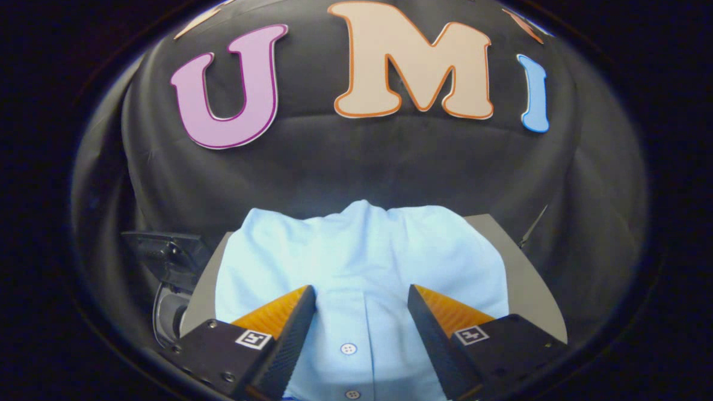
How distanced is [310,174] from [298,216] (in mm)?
130

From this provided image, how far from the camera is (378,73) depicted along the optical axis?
269 mm

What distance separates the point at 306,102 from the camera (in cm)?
30.4

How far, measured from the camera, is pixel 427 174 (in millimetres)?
408

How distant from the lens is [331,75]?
27.1 cm

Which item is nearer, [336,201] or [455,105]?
[455,105]

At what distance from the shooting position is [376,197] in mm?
442

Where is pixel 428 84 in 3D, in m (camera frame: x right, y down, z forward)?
(0.124, -0.241, 0.276)

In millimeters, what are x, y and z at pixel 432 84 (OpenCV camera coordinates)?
(133, -243, 276)

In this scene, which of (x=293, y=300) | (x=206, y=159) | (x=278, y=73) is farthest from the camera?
(x=206, y=159)

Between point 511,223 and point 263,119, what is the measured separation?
78.9 centimetres

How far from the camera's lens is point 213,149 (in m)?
0.346

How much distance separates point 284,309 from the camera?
0.100 meters

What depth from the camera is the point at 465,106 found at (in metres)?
0.305

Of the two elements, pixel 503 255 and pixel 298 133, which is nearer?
pixel 503 255

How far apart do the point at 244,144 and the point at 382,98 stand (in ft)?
0.946

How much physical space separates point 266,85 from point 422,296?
40.8cm

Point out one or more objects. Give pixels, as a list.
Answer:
- light blue shirt (360,269)
